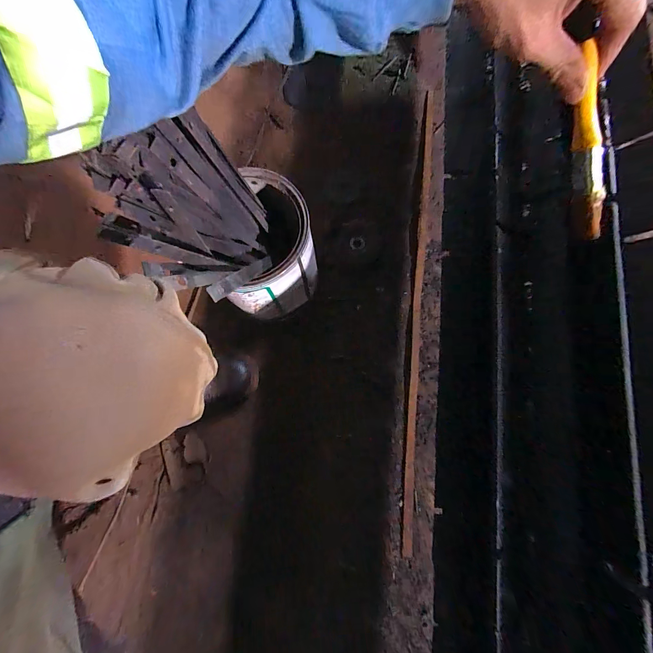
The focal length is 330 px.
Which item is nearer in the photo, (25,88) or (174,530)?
(25,88)

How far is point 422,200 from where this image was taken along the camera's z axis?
25.06 inches

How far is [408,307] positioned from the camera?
1.991 ft

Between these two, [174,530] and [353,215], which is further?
[353,215]

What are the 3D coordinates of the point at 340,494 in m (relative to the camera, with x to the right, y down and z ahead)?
(0.024, 0.289, 0.567)

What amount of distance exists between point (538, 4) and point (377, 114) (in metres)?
0.517

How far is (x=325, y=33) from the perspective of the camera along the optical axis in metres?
0.250

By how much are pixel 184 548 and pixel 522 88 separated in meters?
0.812

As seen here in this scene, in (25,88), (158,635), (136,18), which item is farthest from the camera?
(158,635)

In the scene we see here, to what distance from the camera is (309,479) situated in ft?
1.889

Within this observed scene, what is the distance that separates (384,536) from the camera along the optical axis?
21.16 inches

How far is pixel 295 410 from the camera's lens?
590mm

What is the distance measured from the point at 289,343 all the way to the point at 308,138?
1.409 ft

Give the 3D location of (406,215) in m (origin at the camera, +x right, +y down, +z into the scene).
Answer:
(0.154, -0.213, 0.631)

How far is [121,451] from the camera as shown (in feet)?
0.586

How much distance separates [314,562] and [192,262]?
51.6cm

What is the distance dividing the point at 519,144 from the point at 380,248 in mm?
270

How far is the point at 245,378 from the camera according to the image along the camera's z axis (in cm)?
54.0

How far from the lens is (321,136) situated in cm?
68.0

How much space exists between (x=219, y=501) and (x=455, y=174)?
61.3 centimetres

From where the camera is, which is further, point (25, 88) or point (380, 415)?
point (380, 415)

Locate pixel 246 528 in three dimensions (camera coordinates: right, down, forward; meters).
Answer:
(-0.133, 0.334, 0.544)

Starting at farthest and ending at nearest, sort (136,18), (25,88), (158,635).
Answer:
(158,635) → (136,18) → (25,88)
